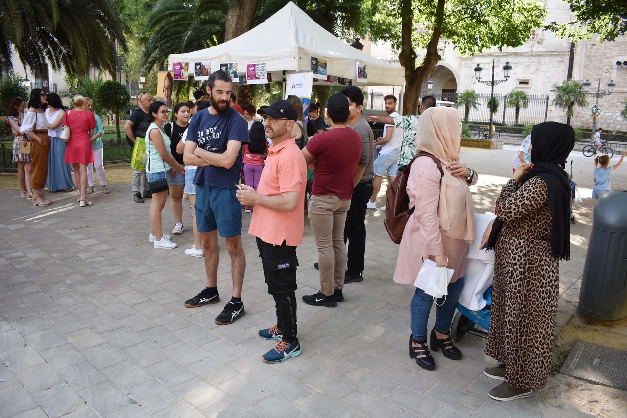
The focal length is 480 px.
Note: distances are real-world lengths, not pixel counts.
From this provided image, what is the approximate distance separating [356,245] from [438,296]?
1.94 m

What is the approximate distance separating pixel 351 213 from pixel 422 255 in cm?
174

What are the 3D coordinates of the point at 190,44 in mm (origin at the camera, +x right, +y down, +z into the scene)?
(-4545, -6087, 17781)

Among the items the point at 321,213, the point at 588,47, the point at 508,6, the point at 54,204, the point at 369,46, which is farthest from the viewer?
the point at 369,46

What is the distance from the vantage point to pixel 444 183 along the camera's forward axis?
3.22m

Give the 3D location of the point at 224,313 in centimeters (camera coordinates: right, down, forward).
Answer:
(-76, 89, 411)

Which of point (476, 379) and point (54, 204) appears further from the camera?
point (54, 204)

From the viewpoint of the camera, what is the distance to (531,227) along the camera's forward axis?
2996 mm

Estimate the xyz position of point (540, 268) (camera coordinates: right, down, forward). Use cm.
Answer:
(141, 37, 298)

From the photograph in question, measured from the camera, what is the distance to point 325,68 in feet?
24.4

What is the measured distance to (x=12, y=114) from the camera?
348 inches

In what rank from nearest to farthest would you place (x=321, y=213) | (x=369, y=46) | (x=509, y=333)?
(x=509, y=333) → (x=321, y=213) → (x=369, y=46)

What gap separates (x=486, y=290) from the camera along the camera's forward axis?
359 centimetres

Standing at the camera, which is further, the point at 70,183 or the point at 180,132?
the point at 70,183

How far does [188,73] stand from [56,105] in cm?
246

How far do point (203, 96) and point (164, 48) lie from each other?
467 inches

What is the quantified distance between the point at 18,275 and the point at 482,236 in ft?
15.2

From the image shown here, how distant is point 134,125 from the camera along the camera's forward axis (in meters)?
7.73

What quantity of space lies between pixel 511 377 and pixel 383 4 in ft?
60.4

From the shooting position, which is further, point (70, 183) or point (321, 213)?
point (70, 183)

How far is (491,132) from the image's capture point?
84.2 ft

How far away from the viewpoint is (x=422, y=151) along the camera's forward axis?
131 inches

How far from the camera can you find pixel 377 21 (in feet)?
62.4
